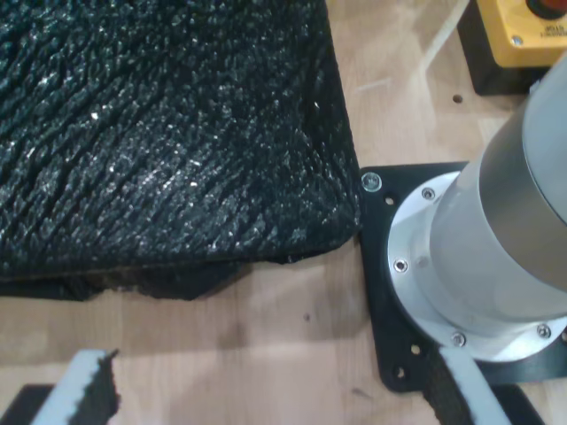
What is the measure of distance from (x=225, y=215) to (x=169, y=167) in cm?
3.6

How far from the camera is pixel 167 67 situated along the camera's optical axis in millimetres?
282

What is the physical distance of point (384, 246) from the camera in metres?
0.348

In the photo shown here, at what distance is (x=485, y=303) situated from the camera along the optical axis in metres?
0.266

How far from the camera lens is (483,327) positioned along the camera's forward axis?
28.6 centimetres

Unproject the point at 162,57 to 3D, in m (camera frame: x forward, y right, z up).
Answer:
(0.284, -0.064, 0.083)

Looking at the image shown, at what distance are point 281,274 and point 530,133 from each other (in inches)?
7.11

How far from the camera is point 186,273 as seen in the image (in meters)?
0.285

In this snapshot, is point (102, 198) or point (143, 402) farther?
point (143, 402)

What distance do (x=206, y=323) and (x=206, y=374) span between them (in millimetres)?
30

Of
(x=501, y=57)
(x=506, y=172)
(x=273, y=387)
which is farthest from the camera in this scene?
(x=501, y=57)

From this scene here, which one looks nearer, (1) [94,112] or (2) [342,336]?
(1) [94,112]

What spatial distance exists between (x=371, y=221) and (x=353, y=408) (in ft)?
0.383

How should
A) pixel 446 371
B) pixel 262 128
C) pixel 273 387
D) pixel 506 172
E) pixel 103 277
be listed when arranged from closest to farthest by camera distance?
pixel 446 371
pixel 506 172
pixel 262 128
pixel 103 277
pixel 273 387

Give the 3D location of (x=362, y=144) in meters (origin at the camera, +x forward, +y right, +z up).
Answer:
(0.383, 0.056, 0.051)

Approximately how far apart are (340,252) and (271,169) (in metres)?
0.113

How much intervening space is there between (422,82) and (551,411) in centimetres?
23.8

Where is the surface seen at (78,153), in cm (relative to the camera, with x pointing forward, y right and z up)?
(25.5, -9.7, 3.0)

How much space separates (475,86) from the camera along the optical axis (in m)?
0.402

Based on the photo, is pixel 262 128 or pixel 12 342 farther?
pixel 12 342

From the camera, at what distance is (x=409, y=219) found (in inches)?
13.57

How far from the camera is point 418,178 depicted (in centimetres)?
36.9

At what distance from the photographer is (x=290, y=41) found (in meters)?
0.300
